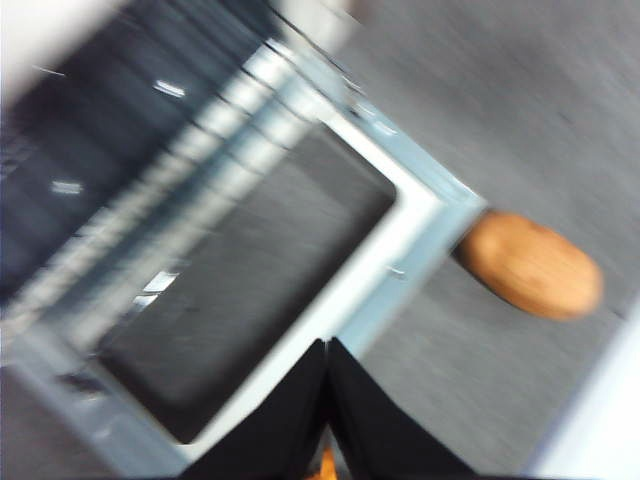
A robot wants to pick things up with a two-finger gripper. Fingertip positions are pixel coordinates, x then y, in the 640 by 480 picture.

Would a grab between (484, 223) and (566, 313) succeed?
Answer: No

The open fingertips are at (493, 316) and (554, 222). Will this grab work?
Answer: Yes

